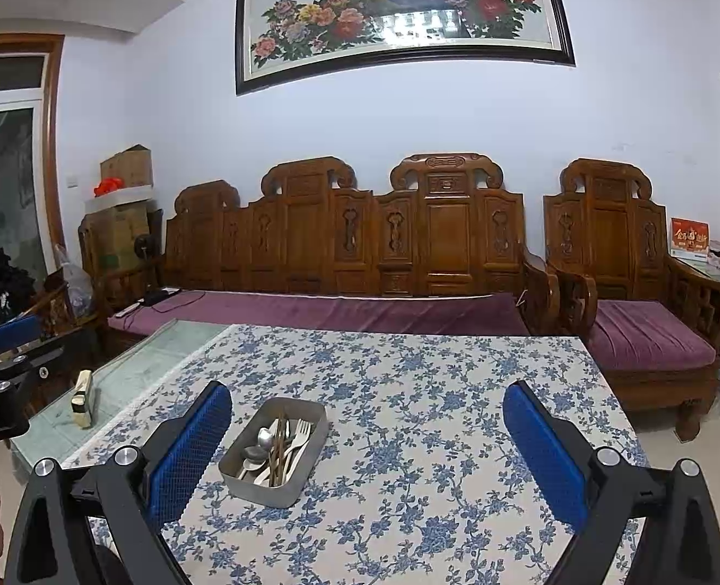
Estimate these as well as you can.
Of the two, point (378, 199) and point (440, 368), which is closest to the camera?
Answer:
point (440, 368)
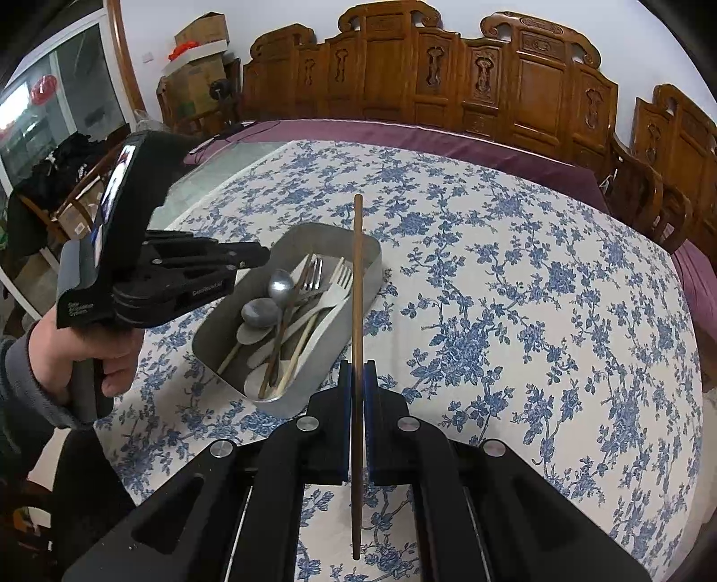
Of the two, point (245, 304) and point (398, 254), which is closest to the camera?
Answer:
point (245, 304)
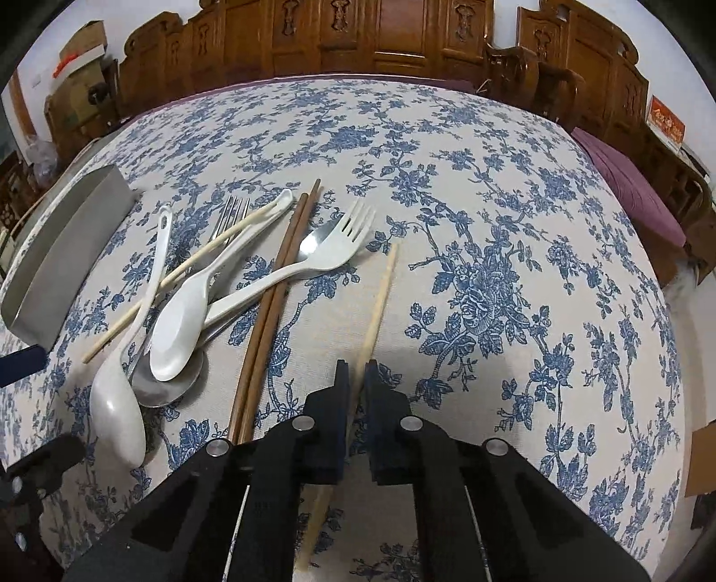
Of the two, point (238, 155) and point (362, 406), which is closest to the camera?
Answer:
point (362, 406)
